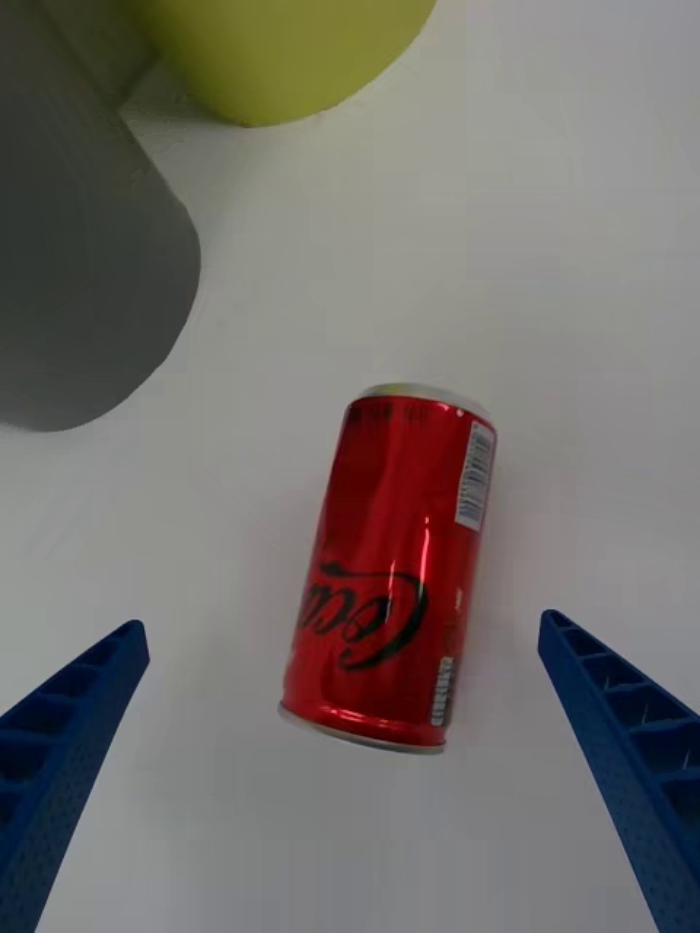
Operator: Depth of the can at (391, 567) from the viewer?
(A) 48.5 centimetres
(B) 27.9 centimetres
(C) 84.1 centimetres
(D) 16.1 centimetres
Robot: D
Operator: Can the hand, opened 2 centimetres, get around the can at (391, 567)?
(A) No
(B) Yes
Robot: A
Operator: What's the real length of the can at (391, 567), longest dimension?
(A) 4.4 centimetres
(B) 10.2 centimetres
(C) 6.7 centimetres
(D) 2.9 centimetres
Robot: B
